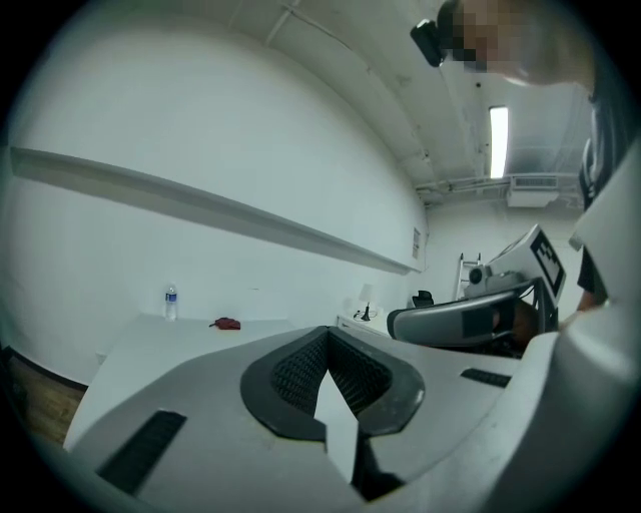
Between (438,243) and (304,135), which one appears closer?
(304,135)

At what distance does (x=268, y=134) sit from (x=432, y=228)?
3.30 metres

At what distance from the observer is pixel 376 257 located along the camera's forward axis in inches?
66.30

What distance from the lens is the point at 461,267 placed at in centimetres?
216.0

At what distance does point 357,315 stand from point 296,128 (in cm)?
167.7

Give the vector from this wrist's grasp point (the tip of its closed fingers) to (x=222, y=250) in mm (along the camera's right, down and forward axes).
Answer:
(-569, -76, 659)

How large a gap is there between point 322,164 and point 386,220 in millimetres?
990

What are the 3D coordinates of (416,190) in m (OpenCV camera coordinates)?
(1.743, -1.187, 2.411)

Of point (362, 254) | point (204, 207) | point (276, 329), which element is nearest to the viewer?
point (204, 207)

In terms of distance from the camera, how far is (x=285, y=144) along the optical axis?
82.6 centimetres

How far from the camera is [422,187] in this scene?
230.1 cm

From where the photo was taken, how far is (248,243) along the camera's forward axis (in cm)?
86.2

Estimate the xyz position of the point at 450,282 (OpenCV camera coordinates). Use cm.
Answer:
(240.9, 51.1, 231.7)

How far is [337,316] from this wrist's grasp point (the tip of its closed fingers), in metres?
1.38

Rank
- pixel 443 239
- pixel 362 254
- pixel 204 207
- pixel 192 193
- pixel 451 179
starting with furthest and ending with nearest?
pixel 443 239
pixel 451 179
pixel 362 254
pixel 204 207
pixel 192 193

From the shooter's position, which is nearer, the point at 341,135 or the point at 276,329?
the point at 276,329

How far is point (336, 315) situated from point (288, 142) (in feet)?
4.75

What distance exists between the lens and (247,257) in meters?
0.86

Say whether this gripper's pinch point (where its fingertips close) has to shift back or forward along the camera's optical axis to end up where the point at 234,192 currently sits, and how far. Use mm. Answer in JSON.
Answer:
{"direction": "forward", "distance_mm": 563}

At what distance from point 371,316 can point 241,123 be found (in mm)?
1809

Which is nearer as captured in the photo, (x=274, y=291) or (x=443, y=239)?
(x=274, y=291)

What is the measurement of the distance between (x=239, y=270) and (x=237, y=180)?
0.50 meters

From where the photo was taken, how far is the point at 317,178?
39.38 inches

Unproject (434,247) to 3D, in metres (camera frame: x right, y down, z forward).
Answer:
(2.279, -0.141, 2.658)

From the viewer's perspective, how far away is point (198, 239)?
2.234 feet

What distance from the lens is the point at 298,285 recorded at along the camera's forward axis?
109.9 centimetres

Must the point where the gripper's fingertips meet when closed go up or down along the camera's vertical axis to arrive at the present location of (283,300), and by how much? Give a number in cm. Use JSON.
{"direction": "down", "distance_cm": 26.7}
